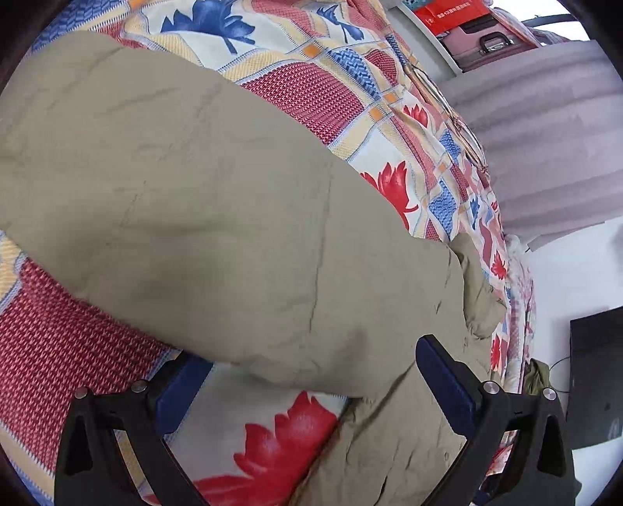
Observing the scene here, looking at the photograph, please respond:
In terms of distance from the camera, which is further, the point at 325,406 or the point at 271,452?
the point at 325,406

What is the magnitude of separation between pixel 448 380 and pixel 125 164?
162mm

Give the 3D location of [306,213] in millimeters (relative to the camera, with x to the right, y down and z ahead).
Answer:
(-4, -31, 137)

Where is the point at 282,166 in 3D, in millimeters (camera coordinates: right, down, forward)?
(-19, -61, 137)

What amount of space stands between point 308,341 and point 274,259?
4.6cm

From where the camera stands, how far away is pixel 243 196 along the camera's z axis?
11.3 centimetres

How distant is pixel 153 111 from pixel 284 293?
124 millimetres

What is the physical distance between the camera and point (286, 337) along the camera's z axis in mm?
112

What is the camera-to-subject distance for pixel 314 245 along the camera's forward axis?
0.136 metres

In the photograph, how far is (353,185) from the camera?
0.582 feet

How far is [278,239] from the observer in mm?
121

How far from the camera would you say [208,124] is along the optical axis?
4.41 inches

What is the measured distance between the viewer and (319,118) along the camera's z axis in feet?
0.668

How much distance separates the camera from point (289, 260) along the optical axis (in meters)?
0.122

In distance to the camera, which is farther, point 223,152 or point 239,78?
point 239,78

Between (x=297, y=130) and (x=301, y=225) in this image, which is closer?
(x=301, y=225)

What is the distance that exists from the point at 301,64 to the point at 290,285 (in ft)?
0.829
